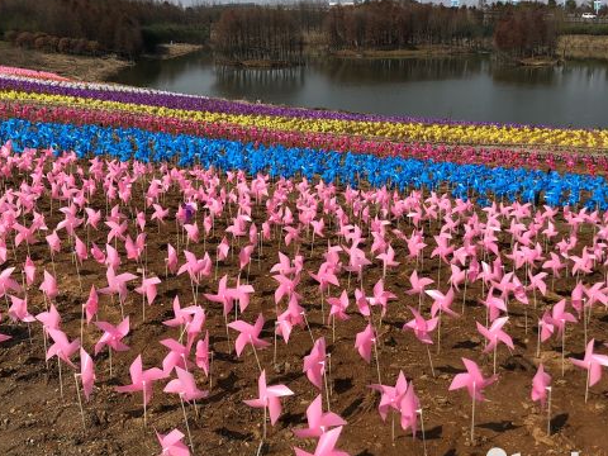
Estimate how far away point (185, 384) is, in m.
3.88
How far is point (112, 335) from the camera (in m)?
4.55
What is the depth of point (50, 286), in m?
5.43
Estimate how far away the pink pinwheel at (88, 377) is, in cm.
411.3
